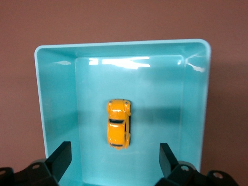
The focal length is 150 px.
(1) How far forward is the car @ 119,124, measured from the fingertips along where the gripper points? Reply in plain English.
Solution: The approach-axis offset between the TCP and the car @ 119,124 is 11.7 cm.
